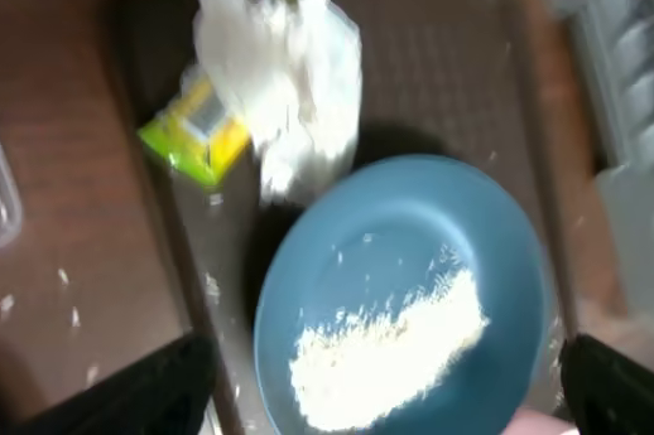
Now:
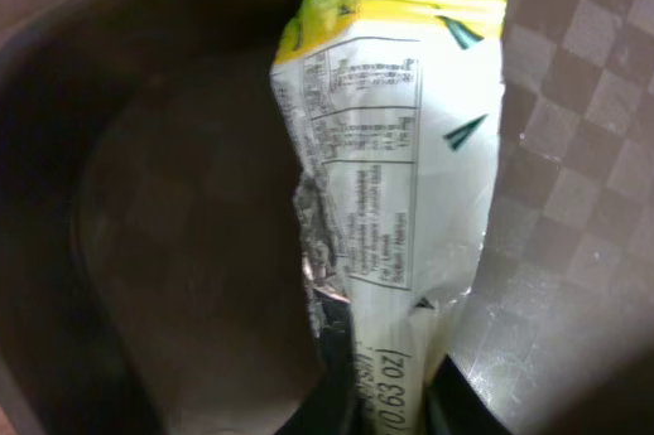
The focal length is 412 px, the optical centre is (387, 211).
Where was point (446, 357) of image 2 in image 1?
on the gripper
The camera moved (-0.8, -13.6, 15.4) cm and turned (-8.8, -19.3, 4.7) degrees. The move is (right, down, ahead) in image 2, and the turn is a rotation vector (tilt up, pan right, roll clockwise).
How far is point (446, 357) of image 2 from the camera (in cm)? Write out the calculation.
In image 1: it moves with the camera, so can't triangulate
Depth ≈ 8.2 cm
